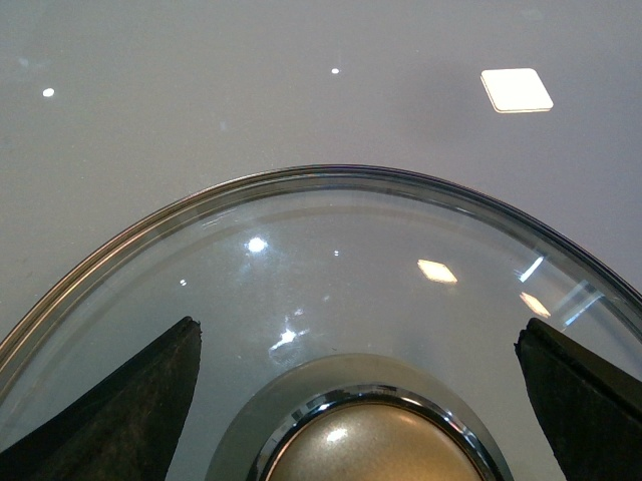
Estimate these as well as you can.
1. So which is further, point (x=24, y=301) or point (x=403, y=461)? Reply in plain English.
The farther one is point (x=24, y=301).
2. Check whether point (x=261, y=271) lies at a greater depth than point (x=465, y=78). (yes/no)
no
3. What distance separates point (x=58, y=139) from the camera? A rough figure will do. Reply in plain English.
Estimated at 21 cm.
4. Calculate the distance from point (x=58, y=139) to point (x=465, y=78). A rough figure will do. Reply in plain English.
It's about 23 cm.
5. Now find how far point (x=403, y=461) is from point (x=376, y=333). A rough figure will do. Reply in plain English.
About 8 cm.
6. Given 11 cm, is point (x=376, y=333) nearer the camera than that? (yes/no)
no
